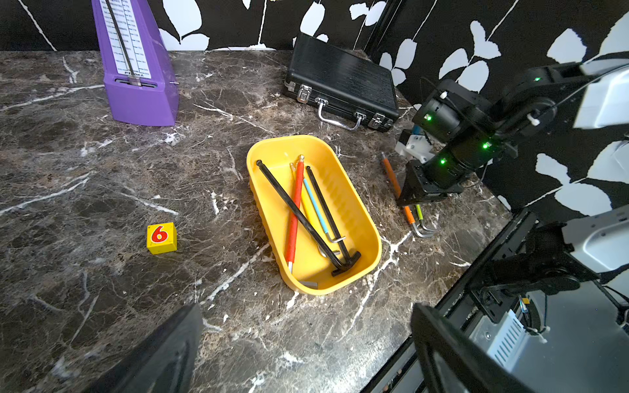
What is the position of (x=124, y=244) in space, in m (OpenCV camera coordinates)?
(-0.244, 0.067, 0.291)

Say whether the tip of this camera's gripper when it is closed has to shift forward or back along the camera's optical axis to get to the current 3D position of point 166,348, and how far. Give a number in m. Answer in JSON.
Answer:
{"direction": "back", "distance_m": 0.028}

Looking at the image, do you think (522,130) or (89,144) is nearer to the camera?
(522,130)

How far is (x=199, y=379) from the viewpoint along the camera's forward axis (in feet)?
0.810

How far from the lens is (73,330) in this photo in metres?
0.237

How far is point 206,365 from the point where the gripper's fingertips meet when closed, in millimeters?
243

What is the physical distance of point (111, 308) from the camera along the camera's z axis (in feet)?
0.837

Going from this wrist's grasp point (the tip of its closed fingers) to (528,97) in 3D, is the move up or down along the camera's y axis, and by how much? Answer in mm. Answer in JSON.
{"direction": "up", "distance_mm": 153}

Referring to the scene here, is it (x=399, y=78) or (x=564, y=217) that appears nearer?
(x=564, y=217)

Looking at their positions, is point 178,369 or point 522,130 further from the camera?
point 522,130

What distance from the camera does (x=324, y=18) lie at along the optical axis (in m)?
0.648

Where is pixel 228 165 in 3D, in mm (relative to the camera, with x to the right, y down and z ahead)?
(-147, -43, 398)

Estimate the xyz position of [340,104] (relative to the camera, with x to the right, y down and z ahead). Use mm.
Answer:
(74, -194, 529)

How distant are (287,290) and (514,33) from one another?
2.348 feet

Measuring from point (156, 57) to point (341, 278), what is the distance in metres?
0.418

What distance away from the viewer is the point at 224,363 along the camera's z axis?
0.260 metres

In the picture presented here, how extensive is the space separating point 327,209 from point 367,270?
0.411 feet

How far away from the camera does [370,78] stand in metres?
0.585

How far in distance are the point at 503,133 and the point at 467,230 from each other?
292 mm

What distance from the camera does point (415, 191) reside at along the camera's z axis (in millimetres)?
395

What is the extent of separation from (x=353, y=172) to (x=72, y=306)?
461 millimetres

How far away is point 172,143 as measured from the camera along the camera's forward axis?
0.386 metres

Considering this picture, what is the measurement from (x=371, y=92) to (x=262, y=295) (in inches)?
19.39

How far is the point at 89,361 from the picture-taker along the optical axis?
229 mm

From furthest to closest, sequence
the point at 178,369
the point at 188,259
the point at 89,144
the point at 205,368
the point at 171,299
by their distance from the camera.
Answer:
the point at 89,144, the point at 188,259, the point at 171,299, the point at 205,368, the point at 178,369

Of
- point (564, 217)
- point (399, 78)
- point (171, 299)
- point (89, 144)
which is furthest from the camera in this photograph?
point (399, 78)

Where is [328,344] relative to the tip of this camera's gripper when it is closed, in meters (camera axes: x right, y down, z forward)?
(0.025, 0.147, 0.208)
